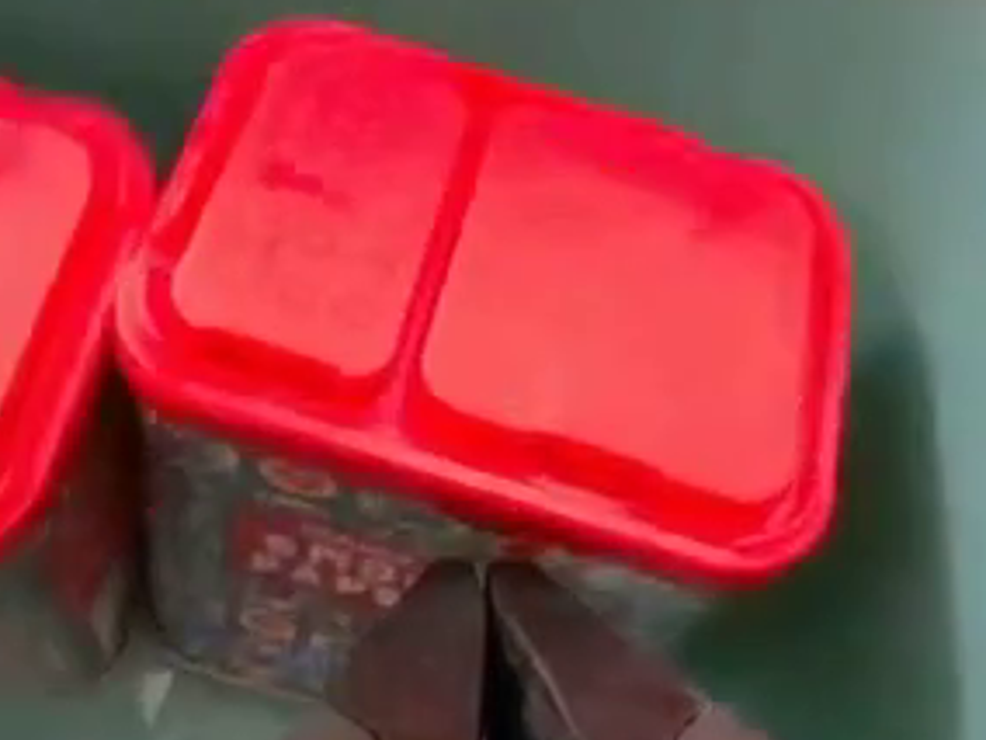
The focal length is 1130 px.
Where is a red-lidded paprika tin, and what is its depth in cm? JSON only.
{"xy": [484, 307], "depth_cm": 9.7}
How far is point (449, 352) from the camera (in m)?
0.095
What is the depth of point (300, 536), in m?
0.109
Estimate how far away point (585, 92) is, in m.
0.132
